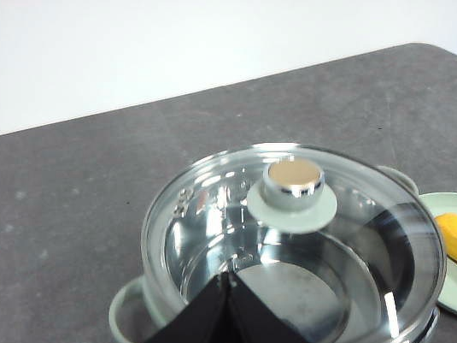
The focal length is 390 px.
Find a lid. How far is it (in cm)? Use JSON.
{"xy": [353, 278], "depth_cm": 39.6}
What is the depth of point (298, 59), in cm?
89.6
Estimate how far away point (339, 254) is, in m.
0.41
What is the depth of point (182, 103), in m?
0.79
